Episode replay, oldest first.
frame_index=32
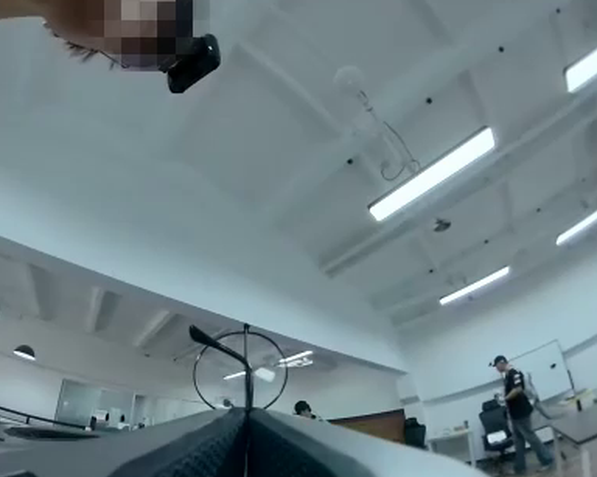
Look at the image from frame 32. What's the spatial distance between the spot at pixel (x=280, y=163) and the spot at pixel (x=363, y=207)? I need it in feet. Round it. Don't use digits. four feet
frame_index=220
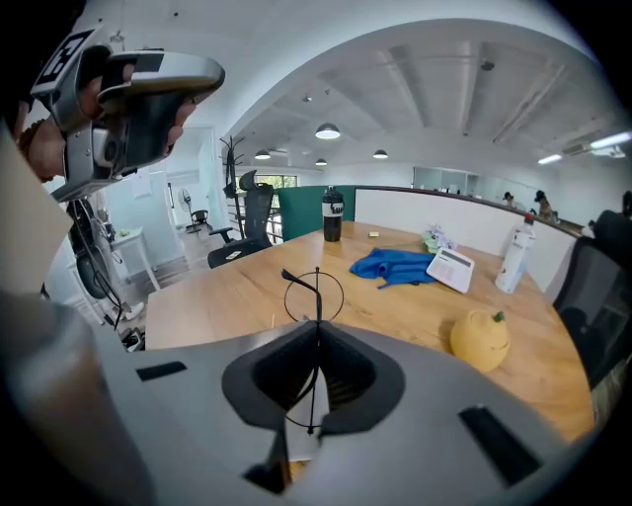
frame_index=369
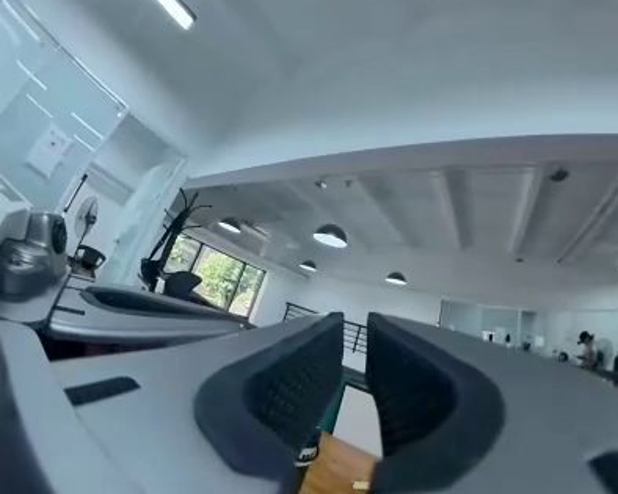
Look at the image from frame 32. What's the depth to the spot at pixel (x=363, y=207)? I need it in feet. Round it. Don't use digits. ten feet
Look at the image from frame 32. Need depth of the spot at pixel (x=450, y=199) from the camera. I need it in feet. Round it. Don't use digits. nine feet
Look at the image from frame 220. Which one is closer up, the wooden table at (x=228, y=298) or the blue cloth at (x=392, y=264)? the wooden table
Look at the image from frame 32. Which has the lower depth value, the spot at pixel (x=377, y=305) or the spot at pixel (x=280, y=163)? the spot at pixel (x=280, y=163)
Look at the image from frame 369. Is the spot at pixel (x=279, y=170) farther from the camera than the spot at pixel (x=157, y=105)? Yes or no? no
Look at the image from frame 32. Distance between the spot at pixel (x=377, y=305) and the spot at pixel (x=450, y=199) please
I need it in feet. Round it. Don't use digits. eight feet
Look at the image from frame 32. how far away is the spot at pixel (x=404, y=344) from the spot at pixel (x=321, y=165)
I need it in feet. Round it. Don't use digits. fourteen feet
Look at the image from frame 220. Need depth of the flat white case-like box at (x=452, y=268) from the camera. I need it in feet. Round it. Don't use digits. one foot
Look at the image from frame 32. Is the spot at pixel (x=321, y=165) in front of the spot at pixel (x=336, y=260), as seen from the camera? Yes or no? yes
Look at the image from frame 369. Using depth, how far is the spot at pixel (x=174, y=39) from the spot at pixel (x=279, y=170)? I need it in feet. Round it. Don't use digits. eight feet
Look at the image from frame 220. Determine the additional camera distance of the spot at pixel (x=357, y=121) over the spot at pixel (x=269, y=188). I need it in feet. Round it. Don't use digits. nine feet
